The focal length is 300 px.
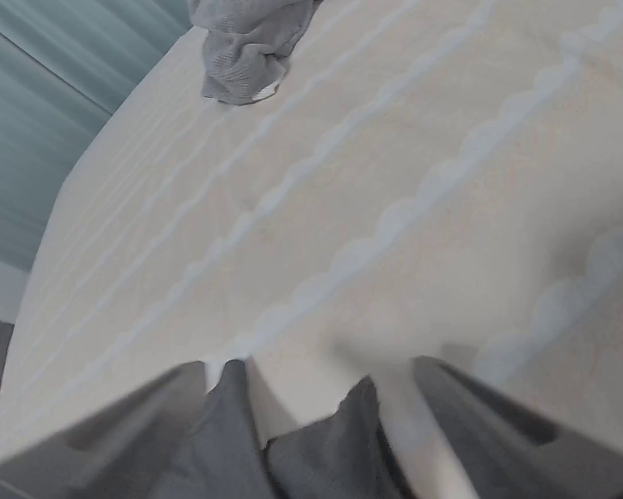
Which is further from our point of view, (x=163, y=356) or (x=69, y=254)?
(x=69, y=254)

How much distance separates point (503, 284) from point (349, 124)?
0.135 m

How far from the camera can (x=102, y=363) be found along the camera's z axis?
0.831ft

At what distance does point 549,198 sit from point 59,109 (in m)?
1.851

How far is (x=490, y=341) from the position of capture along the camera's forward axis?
10.3 centimetres

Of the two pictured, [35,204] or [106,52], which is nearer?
[106,52]

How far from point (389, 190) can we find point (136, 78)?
1571 millimetres

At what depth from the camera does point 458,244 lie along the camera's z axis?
0.122 metres

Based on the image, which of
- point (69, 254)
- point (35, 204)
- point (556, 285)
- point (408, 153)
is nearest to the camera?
point (556, 285)

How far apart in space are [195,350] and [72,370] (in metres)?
0.256

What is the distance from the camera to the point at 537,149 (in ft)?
0.367

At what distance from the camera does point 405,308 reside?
126 millimetres

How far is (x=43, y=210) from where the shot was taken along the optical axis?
154.6 centimetres

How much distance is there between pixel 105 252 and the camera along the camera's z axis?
0.356 m

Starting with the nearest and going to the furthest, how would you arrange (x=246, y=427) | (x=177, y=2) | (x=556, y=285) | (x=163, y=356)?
(x=556, y=285) → (x=246, y=427) → (x=163, y=356) → (x=177, y=2)

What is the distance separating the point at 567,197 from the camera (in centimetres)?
9.9

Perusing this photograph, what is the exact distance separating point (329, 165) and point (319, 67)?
0.394 ft

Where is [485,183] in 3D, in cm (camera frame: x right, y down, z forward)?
(8.0, -2.9, 12.3)

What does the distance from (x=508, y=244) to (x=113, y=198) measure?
1.746ft

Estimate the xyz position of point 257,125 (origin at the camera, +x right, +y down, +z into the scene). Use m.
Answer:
(-0.049, -0.111, 0.250)

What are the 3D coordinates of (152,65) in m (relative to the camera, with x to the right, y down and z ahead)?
(-0.768, -0.867, 1.155)

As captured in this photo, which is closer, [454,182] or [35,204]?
[454,182]

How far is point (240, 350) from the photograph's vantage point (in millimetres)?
167
